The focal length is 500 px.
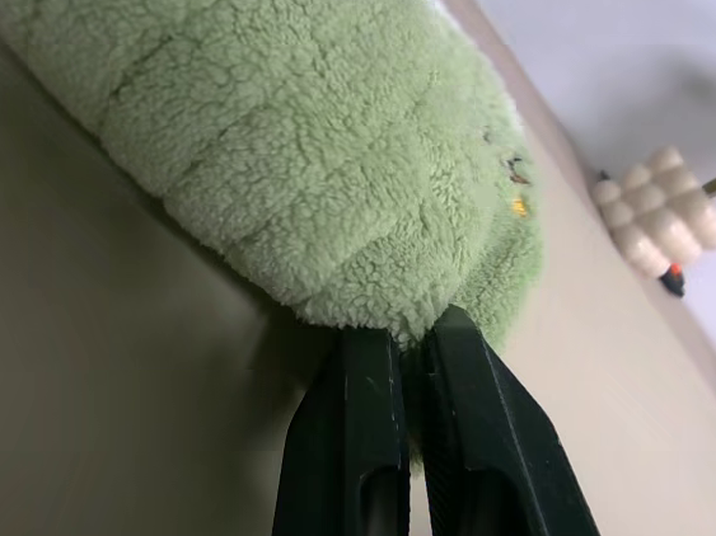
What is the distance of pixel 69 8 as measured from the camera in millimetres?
64

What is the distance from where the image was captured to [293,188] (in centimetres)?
7.1

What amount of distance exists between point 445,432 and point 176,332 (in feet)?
0.138

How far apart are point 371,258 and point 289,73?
2.9 cm

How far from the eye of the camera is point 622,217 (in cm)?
46.5

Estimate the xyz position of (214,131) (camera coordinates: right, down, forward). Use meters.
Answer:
(-0.020, -0.019, 0.069)

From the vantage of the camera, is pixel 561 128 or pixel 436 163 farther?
pixel 561 128

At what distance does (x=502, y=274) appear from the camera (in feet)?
0.360

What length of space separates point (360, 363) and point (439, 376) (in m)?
0.011

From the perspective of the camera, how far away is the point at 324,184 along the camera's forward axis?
0.238 feet

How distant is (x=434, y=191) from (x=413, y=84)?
0.020 meters

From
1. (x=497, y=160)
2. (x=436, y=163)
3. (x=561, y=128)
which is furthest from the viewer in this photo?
(x=561, y=128)

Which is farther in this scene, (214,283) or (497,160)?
(497,160)

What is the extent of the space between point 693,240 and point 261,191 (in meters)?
0.490

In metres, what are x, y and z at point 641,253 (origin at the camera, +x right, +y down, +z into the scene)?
(0.259, -0.013, 0.456)

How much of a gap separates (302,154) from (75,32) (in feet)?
0.111

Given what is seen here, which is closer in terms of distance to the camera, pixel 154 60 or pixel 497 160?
pixel 154 60

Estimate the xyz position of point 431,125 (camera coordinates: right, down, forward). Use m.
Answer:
(0.013, -0.026, 0.090)

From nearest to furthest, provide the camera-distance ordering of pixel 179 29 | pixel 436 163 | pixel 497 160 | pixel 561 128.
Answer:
pixel 179 29, pixel 436 163, pixel 497 160, pixel 561 128

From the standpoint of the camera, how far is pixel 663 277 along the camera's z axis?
1.802 feet

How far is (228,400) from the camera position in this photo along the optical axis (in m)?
0.078

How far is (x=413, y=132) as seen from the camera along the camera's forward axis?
84 mm

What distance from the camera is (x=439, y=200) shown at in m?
0.086
